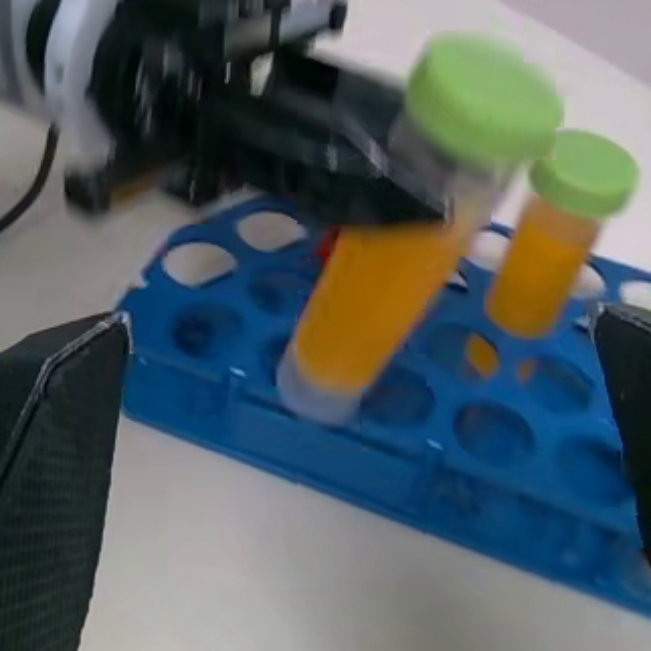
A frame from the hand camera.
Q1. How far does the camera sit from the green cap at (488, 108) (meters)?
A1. About 0.18 m

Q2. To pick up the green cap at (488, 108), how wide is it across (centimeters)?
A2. About 4 cm

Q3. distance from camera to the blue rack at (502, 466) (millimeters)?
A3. About 261 mm

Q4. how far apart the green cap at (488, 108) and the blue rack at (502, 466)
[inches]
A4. About 5 in

